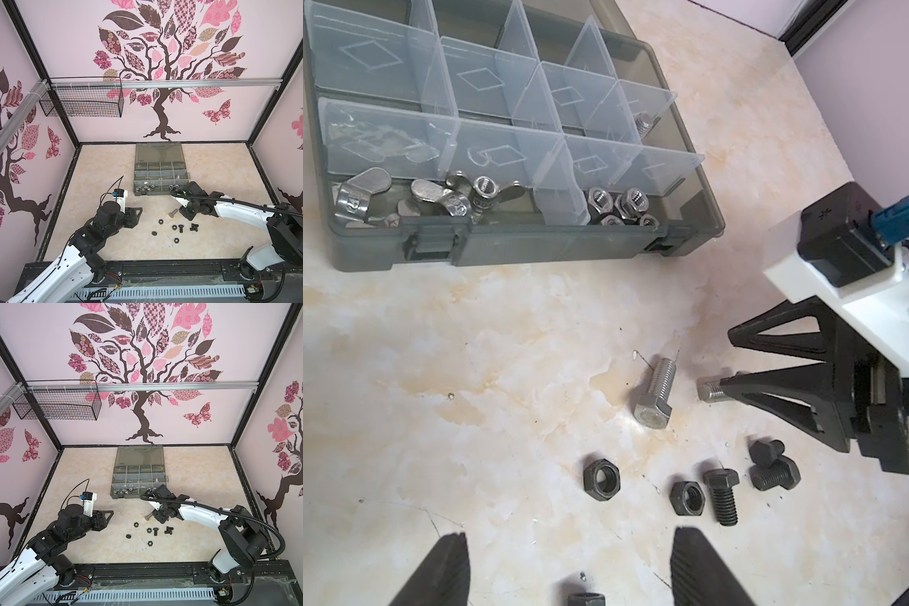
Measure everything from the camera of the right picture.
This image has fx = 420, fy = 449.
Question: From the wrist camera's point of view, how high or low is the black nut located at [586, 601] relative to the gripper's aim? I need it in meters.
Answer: I'd say 0.137m down.

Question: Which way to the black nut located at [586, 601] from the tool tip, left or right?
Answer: Pretty sure it's right.

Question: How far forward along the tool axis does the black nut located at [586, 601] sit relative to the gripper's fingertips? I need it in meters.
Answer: Roughly 0.075m.

